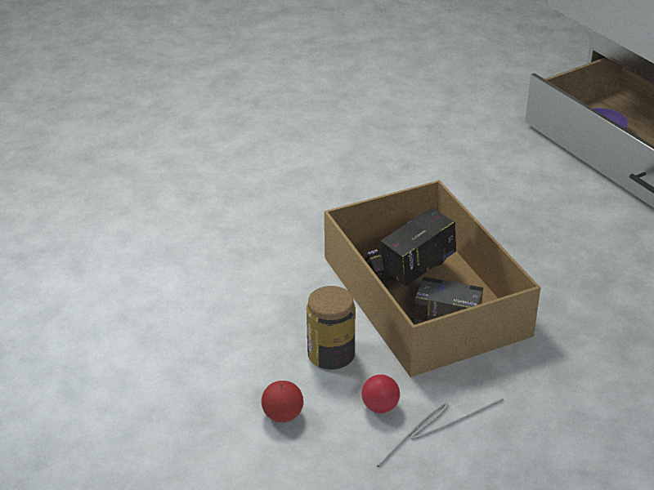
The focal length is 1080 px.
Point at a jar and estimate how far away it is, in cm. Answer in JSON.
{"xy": [331, 327], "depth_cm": 188.8}
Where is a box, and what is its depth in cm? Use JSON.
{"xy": [418, 246], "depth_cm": 198.4}
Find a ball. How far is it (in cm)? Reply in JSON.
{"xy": [380, 394], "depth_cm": 183.0}
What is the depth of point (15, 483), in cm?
175.8
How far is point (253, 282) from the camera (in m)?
2.16
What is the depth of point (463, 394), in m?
1.91
